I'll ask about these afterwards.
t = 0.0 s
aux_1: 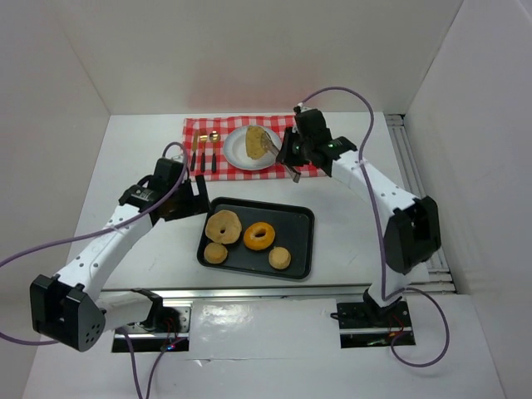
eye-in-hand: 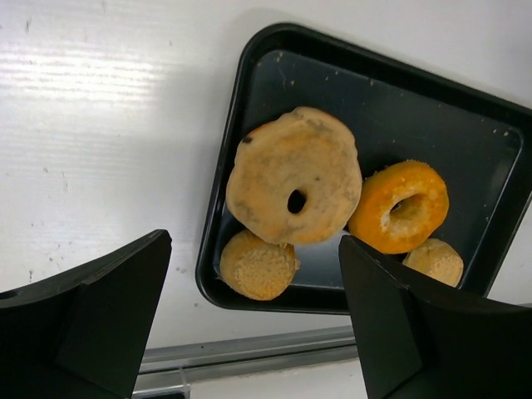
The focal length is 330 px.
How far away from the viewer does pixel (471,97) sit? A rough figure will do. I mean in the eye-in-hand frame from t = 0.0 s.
The camera is 30 cm from pixel (471,97).
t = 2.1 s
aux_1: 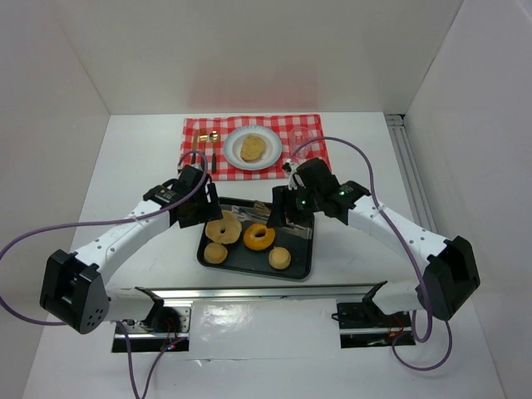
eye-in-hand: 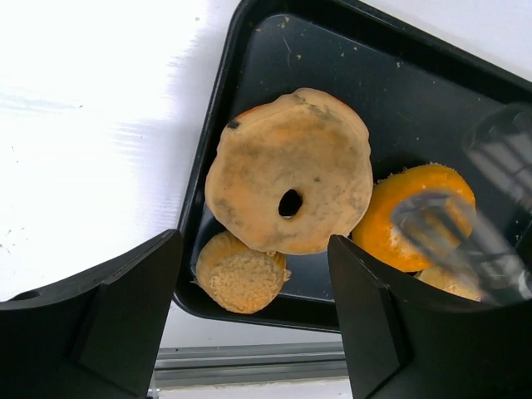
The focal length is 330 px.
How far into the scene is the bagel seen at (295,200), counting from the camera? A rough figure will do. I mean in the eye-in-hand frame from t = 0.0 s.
I'd say 26 cm.
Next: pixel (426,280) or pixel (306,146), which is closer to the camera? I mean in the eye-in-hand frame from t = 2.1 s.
That's pixel (306,146).
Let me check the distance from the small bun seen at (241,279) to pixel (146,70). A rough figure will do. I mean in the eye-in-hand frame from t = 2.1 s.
It's about 15 cm.
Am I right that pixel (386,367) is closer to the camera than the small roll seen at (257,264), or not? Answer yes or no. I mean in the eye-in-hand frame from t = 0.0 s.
Yes.
